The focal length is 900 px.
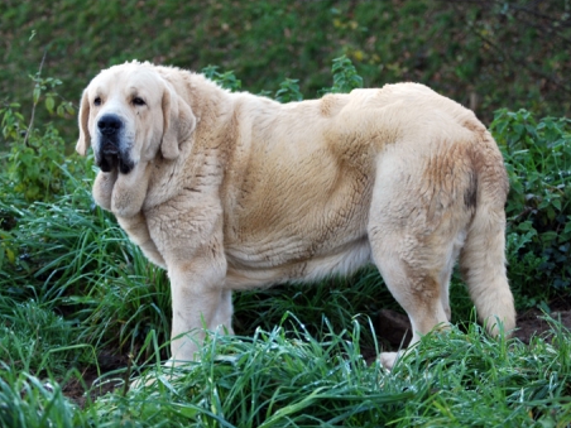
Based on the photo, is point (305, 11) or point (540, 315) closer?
point (540, 315)

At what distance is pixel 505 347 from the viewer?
160 inches

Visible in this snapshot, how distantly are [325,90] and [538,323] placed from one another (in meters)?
2.37

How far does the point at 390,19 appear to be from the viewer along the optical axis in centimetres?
1319

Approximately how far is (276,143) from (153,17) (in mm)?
9407

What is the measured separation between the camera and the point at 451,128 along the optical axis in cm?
471

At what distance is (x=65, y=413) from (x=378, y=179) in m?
2.30

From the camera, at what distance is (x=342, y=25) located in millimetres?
10792

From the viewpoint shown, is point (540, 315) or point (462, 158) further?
point (540, 315)

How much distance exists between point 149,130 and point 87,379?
1.52 meters

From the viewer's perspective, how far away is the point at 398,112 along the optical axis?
189 inches

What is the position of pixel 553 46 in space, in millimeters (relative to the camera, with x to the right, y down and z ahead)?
(3479, -2178, 11694)

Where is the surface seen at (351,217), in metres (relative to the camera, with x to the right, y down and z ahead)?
(0.36, 0.02, 4.91)

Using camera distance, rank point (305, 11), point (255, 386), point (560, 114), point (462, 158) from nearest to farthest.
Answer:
point (255, 386) → point (462, 158) → point (560, 114) → point (305, 11)

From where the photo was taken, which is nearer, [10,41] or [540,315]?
[540,315]

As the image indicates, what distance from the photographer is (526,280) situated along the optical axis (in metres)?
5.79

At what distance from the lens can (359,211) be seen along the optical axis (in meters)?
4.89

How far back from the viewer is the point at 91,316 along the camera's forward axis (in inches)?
216

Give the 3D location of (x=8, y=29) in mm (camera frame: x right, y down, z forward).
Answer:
(-4344, -2889, 14050)

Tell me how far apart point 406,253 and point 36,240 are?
261 cm

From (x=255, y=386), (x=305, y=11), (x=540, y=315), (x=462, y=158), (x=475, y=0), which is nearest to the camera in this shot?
(x=255, y=386)

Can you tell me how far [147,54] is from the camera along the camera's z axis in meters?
13.3

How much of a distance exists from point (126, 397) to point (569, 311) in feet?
10.1
